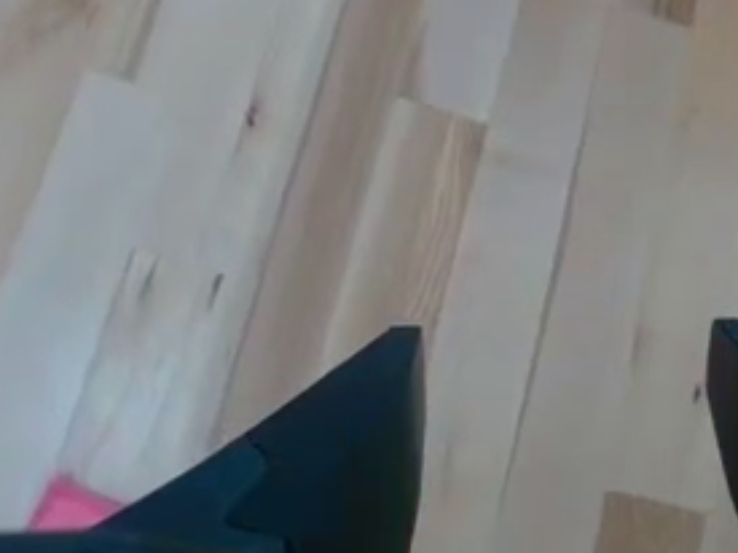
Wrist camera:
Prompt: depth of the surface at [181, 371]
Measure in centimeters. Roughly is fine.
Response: 37 centimeters.

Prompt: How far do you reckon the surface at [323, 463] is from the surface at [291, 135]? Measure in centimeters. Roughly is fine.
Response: 33 centimeters.

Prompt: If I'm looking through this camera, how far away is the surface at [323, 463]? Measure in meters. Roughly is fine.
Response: 0.07 meters.

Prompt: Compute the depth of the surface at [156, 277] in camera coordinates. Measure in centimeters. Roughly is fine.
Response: 37 centimeters.

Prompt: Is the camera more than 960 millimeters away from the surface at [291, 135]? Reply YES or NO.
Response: NO.

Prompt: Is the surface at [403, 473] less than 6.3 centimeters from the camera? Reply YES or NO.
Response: NO.

